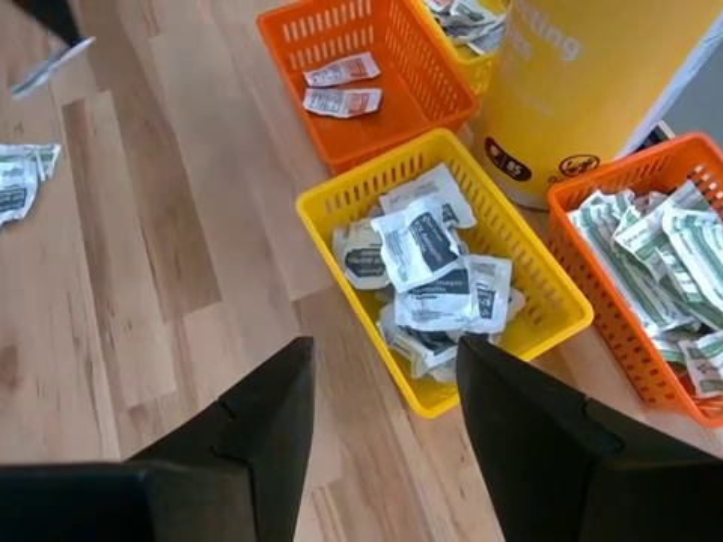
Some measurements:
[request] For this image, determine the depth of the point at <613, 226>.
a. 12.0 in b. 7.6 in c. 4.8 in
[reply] a
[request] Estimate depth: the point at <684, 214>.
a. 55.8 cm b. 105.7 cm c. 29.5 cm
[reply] c
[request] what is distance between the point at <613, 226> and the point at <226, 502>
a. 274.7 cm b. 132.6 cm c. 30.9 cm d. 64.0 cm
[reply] c
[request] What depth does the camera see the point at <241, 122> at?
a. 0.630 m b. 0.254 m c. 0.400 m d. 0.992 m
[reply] c
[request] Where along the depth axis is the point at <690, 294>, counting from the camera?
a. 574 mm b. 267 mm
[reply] b
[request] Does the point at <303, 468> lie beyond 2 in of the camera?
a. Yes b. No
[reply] a
